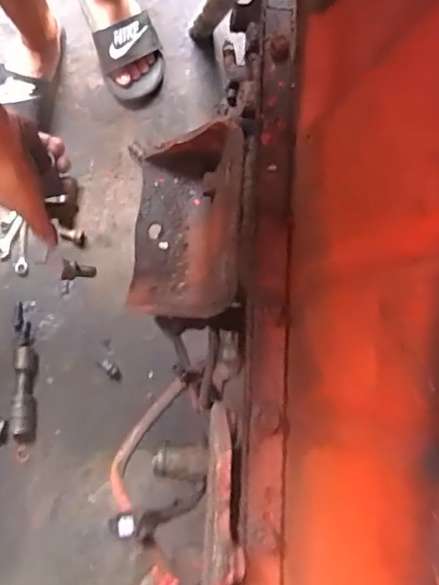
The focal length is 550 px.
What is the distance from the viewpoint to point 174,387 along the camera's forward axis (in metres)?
0.576

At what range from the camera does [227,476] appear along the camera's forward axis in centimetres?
40.9

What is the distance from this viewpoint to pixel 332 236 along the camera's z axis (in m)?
0.339

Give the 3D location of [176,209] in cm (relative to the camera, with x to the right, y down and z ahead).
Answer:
(-5.2, -9.6, 59.7)

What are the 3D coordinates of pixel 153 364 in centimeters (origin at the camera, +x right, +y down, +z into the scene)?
(-12.3, 10.9, 95.8)

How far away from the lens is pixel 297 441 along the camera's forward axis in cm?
40.1

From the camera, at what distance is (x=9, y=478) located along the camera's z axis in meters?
0.917

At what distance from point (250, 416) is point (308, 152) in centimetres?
18.8

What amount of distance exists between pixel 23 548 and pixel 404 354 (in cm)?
82.4

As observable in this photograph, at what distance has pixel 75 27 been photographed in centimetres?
98.1

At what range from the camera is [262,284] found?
1.382ft

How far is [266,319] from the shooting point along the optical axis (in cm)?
41.8

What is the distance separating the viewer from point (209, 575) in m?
0.419

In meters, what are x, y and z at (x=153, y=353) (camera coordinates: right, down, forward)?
(-0.123, 0.091, 0.958)
